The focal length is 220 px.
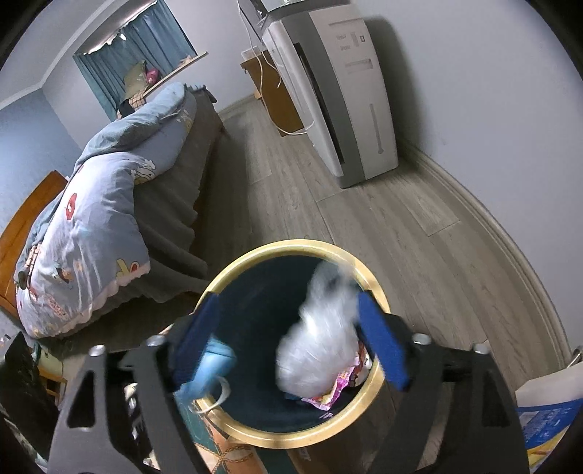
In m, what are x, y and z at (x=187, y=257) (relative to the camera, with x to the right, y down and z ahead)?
(-0.276, 0.052, 0.566)

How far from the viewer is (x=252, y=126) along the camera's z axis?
61.64 inches

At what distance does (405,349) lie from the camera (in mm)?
72

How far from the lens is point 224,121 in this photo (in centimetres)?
214.0

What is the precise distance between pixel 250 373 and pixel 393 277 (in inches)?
14.63

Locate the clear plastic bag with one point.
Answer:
[321,346]

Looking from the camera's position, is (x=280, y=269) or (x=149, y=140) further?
(x=149, y=140)

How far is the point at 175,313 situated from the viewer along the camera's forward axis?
0.68m

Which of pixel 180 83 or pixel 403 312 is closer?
pixel 403 312

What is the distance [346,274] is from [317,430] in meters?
0.18

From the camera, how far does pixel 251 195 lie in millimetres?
921

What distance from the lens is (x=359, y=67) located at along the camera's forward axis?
1.449 ft

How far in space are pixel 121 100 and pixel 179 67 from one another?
3.253ft

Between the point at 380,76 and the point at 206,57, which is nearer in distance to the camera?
the point at 380,76

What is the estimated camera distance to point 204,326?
0.10 meters

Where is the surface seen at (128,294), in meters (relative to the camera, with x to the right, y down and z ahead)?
(-0.493, 0.172, 0.546)

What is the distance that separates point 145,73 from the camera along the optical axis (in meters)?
2.00

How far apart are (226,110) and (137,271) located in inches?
105.97
